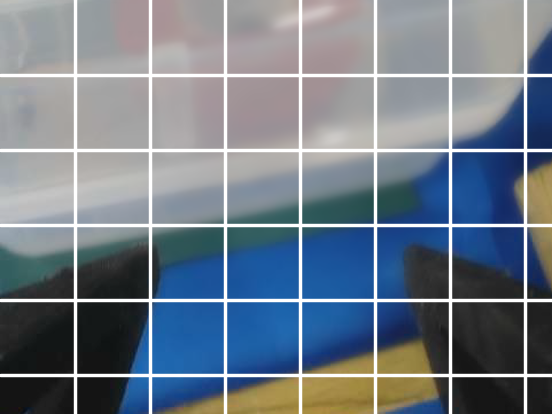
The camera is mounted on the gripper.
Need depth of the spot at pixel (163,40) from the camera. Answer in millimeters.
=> It's roughly 183 millimeters from the lens.
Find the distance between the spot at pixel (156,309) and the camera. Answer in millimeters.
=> The camera is 290 millimeters from the spot at pixel (156,309).
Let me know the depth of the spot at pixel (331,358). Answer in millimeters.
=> 287 millimeters, roughly.
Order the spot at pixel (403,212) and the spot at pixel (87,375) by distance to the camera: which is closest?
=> It looks like the spot at pixel (87,375) is nearer.
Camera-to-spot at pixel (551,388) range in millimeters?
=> Its depth is about 93 millimeters.
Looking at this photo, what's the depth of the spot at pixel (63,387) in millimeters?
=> About 126 millimeters from the camera.
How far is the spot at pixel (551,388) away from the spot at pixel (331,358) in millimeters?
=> Best guess: 198 millimeters.
